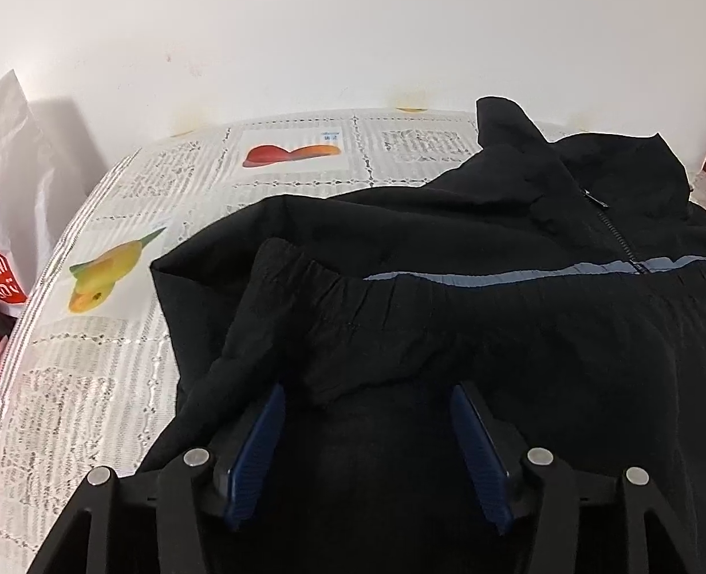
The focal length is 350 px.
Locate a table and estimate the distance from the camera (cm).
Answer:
(105, 392), 12.9 cm

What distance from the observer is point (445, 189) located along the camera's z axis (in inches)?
7.52

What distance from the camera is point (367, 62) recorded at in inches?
11.91

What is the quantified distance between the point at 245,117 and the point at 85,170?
8.84 inches

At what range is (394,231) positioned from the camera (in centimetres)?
16.3

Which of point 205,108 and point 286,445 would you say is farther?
point 205,108

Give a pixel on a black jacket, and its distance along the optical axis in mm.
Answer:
[545, 335], 133 mm

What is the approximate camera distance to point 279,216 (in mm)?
151

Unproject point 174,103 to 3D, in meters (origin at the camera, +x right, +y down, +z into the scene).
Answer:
(-0.192, -0.197, 0.305)

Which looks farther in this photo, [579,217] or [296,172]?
[296,172]

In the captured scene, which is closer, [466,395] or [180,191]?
[466,395]

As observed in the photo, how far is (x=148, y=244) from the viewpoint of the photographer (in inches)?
7.70

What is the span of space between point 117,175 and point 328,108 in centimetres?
22.7

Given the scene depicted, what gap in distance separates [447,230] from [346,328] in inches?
2.95

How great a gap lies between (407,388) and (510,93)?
364mm

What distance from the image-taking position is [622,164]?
0.726 ft

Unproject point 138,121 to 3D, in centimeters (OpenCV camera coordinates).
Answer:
(-24.1, -18.5, 30.9)

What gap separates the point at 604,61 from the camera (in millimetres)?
284

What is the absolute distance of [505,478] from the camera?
0.07 m
